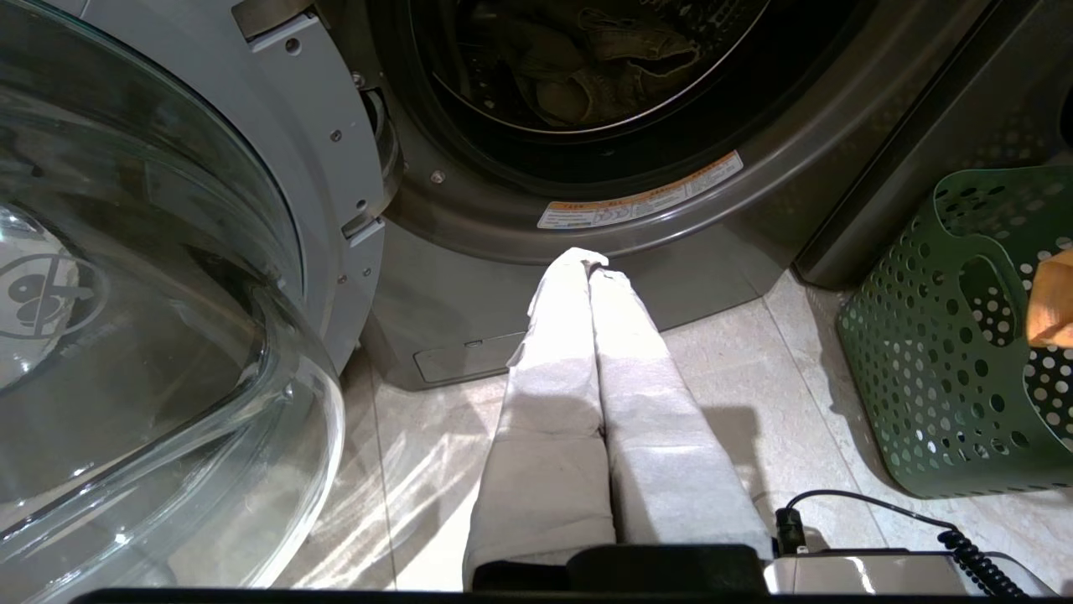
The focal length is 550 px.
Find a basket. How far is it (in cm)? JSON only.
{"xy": [966, 397], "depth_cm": 62.2}
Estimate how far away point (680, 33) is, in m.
0.65
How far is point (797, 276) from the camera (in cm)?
94.5
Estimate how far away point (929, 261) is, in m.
0.68
